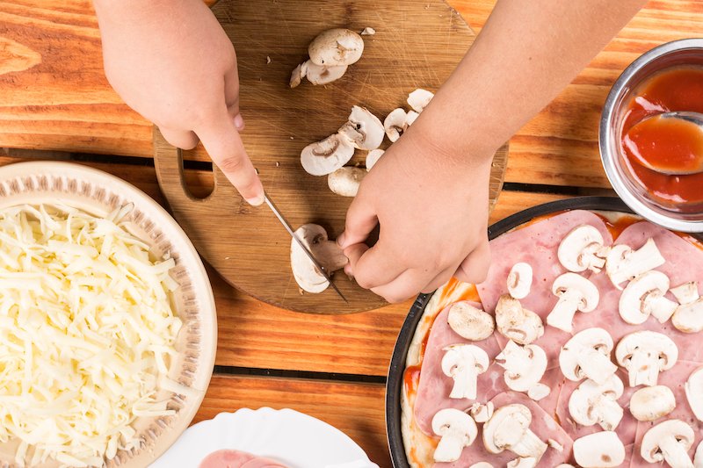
> Tell me if the mushroom cap at (326, 155) is nearer to the camera than 130 cm.
yes
> depth of the sliced mushroom at (319, 253)
In cm, please. Roughly is fine.
60 cm
> What is the true 3D distance from the knife at (301, 244) to the mushroom cap at (326, 155), in cm? Roughly is fine.
6 cm
> Need depth of the knife from the camera. In cm, please. Roughly is fine.
59 cm
> How far does pixel (57, 262) lie from the point of view of this shot, in cm? Roughly is fine.
58 cm
> how far away is pixel (359, 81) from the camera in this shot
In cm, please. Roughly is fine.
60 cm
> how far is pixel (359, 81) from the sliced mushroom at (319, 253) in real life
In cm, please. Roughly is fine.
12 cm
